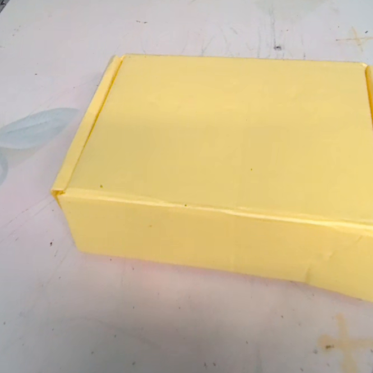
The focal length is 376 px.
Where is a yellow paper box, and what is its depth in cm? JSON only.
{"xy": [235, 162], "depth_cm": 17.5}
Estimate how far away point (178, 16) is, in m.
0.349
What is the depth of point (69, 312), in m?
0.187
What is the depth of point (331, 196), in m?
0.159
